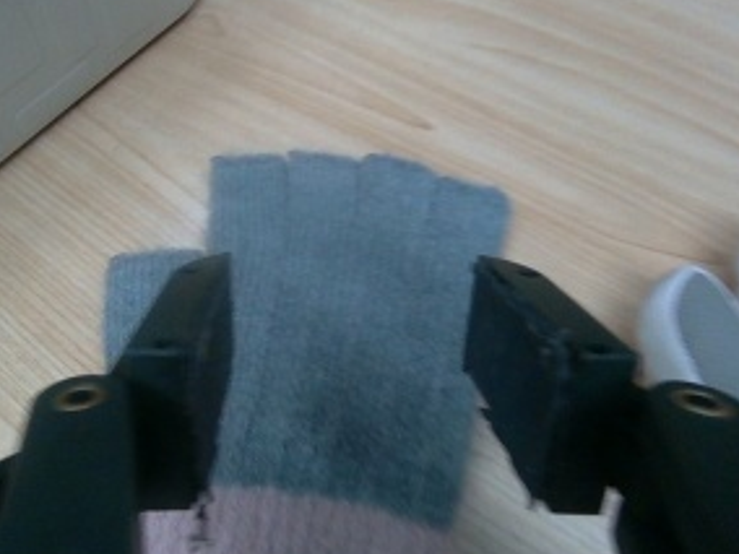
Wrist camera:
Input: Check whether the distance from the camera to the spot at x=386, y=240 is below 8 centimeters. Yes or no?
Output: No.
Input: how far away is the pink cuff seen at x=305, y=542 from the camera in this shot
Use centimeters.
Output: 10.0
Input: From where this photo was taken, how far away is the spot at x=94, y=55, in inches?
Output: 7.3
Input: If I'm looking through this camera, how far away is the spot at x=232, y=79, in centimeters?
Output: 20.5
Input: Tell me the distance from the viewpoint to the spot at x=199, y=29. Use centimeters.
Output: 21.7
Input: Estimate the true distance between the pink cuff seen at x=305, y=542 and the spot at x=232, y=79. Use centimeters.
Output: 16.5
